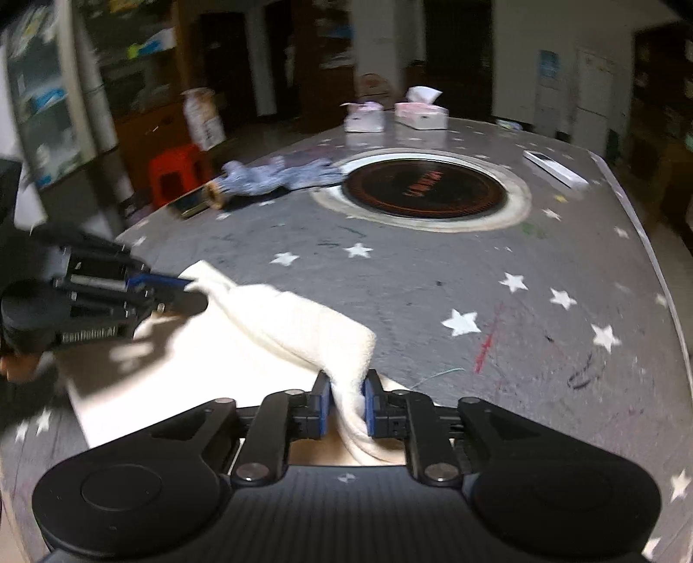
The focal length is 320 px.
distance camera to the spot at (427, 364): 20 cm.
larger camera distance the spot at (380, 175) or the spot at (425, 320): The spot at (380, 175).
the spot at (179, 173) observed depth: 165 cm.
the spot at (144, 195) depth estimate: 165 cm.
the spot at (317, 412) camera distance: 9 cm.
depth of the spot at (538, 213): 34 cm.
